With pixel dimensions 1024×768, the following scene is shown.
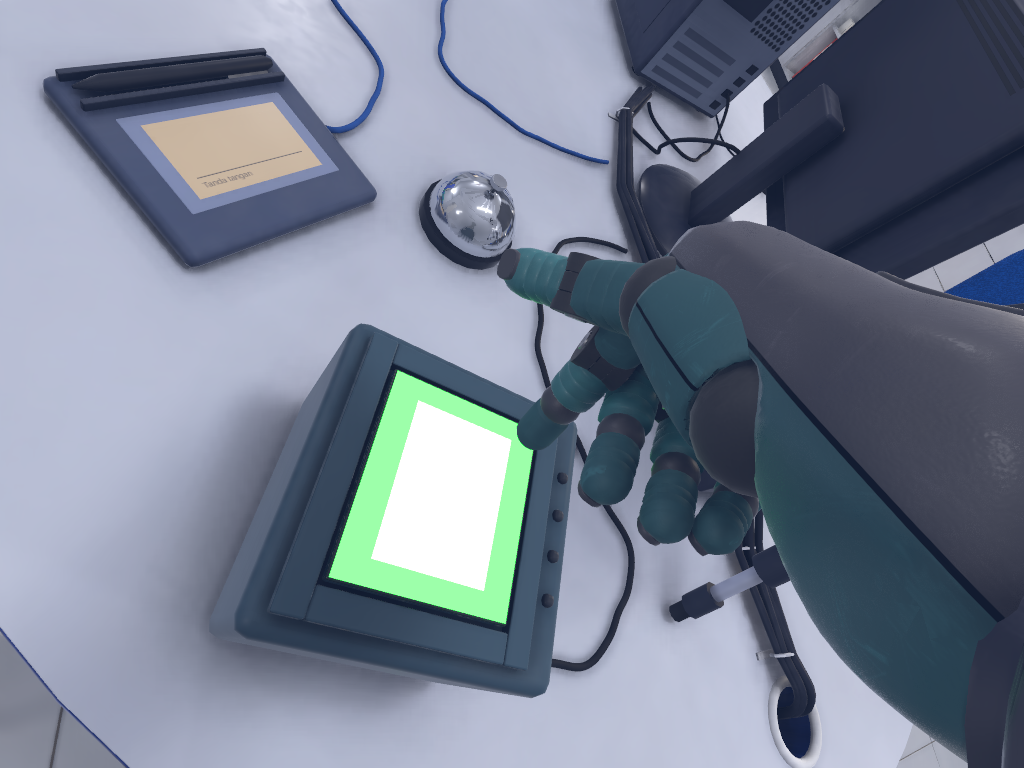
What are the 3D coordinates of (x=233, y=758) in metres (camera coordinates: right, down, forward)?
(-0.134, 0.180, 0.252)

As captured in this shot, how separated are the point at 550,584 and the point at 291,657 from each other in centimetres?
15.0

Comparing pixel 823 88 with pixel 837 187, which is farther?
pixel 823 88

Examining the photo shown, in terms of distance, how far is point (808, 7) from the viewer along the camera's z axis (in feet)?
2.265

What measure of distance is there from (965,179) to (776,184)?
0.228 metres

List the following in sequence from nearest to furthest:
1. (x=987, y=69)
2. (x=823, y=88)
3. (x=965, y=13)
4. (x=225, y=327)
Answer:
(x=225, y=327), (x=987, y=69), (x=965, y=13), (x=823, y=88)

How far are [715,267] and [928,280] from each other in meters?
3.478

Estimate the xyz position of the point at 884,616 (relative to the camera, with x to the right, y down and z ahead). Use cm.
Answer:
(3.8, 2.4, 5.3)

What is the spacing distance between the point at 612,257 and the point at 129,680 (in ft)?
1.697

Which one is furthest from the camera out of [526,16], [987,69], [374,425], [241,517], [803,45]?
[803,45]

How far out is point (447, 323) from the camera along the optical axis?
41.9 cm

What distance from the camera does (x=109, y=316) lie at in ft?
0.965

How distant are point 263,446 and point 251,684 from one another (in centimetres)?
12.5

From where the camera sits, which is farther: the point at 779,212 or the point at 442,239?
the point at 779,212

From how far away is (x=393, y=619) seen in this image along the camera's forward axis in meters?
0.196

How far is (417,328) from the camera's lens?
402 mm

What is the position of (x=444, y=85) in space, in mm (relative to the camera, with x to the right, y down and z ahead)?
(-68, -301, 529)

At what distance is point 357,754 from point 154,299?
28.1 centimetres

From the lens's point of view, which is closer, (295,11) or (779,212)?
(295,11)

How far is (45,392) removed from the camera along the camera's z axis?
0.266m

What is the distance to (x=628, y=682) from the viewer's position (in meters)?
0.385

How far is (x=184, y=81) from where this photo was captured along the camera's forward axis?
35.5cm

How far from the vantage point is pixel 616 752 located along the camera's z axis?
1.179ft
